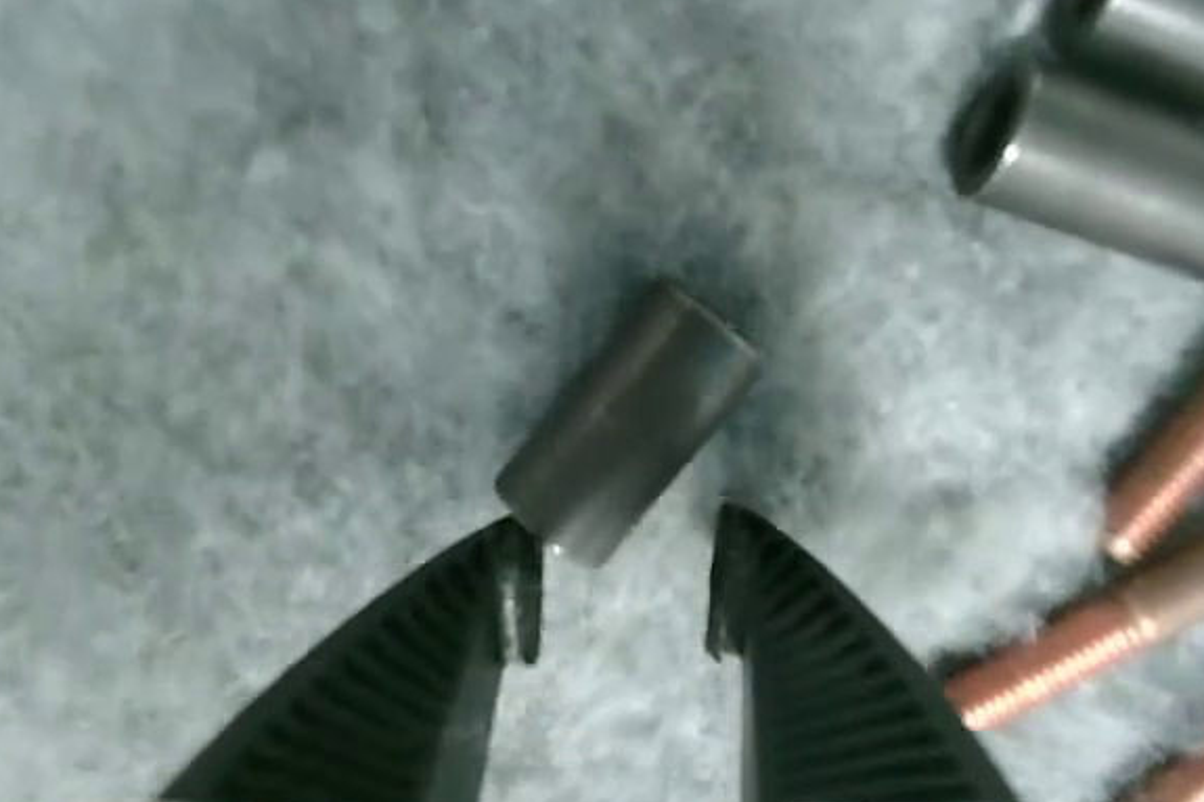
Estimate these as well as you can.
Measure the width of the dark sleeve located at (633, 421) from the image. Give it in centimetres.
1.7 cm
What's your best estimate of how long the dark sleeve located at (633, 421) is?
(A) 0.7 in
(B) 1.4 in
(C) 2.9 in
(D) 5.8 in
B
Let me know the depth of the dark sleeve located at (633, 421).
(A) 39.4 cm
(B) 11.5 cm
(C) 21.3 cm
B
